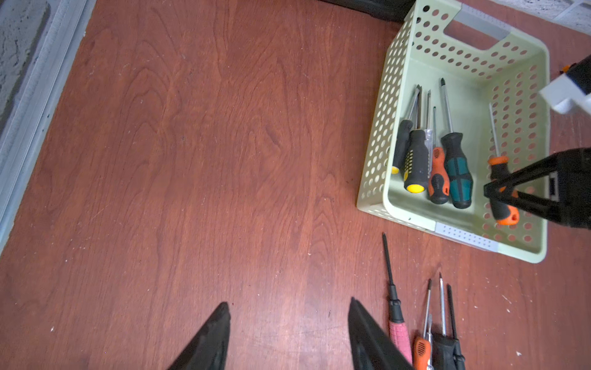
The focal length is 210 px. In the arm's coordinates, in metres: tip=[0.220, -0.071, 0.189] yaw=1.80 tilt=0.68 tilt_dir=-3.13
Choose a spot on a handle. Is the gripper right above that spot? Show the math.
Handle: pixel (504, 210)
Spot straight below the gripper: (268, 257)
Offset right in the picture ≈ 0.285 m
Offset up in the picture ≈ 0.054 m
Picture right, in the arm's axes = (cos(yaw), sin(yaw)) = (cos(1.80), sin(1.80)) = (-0.227, 0.974)
Picture up, in the arm's axes = (-sin(yaw), cos(yaw)) = (-0.974, -0.227)
Move = offset right × picture right + offset up × picture up = 0.285 × (-0.227, 0.974) + 0.054 × (-0.974, -0.227) = (-0.117, 0.265) m
Target = tip + move = (0.220, -0.071) + (-0.117, 0.265) = (0.103, 0.194) m
Distance to move = √((-0.117)² + 0.265²) = 0.290 m
Lined up (within 0.02 m)? 0.290 ≥ 0.02, so no
